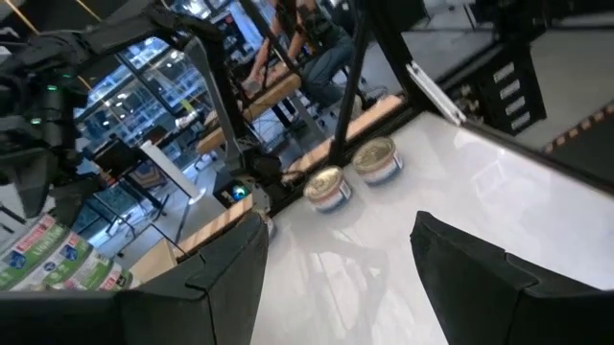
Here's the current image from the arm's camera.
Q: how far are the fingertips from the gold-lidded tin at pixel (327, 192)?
44.5 cm.
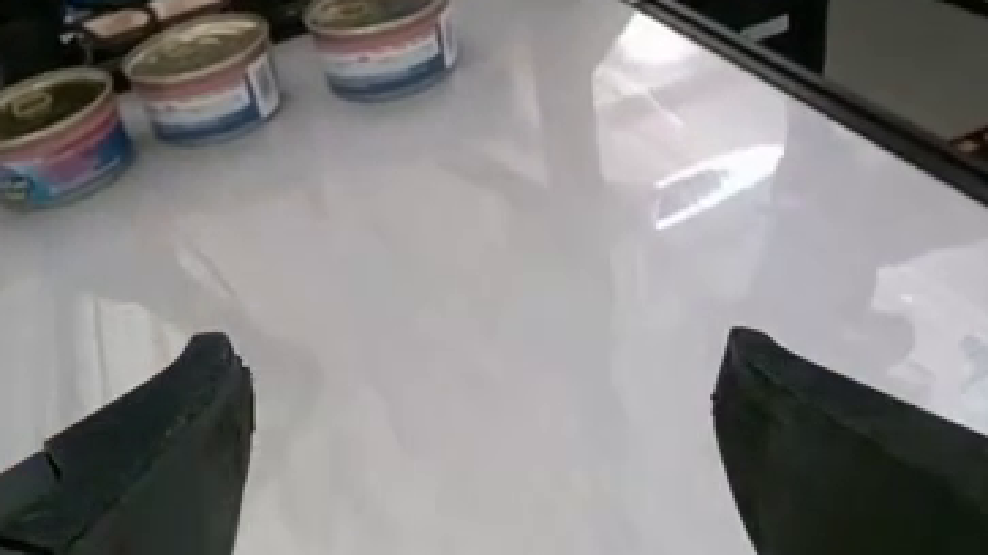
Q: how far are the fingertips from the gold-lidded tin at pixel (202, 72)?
40.3 cm.
